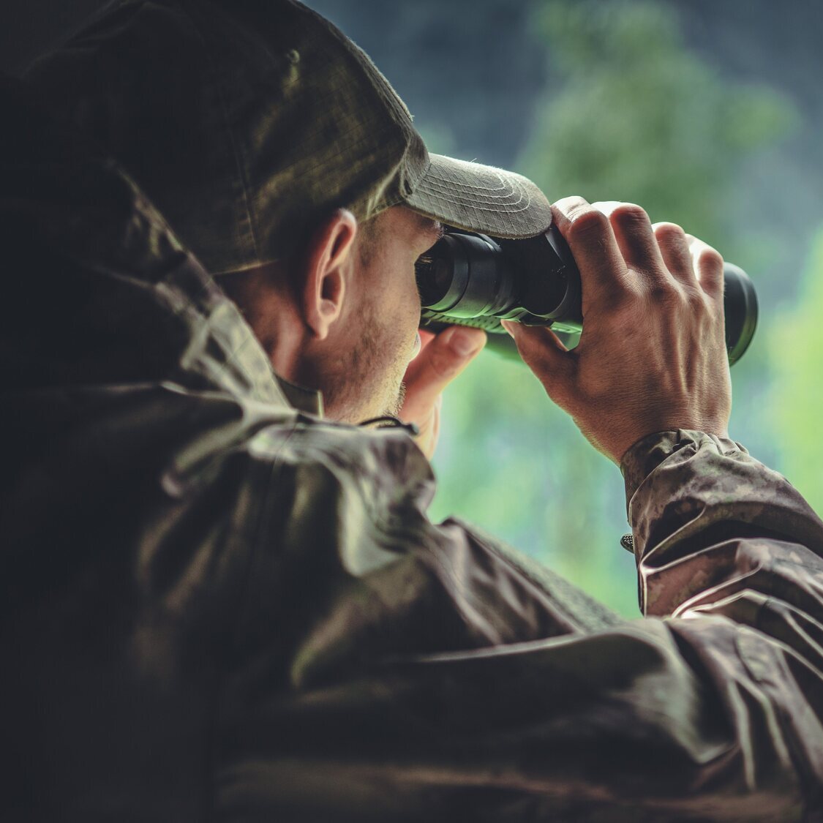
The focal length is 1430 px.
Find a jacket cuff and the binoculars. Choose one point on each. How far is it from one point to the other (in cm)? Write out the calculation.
Jacket cuff: pixel (664, 450), depth ≈ 62.8 cm
Binoculars: pixel (535, 289), depth ≈ 70.8 cm
Gap across the image ≈ 9.7 cm
Depth gap = 70.8 - 62.8 = 8.0 cm
Distance = √(gap across the image² + depth gap²) = √(9.7² + 8.0²) = 12.6 cm
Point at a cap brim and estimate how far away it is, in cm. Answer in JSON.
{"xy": [480, 199], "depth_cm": 67.4}
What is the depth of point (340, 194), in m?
0.580
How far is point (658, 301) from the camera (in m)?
0.679
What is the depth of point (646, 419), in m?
0.650
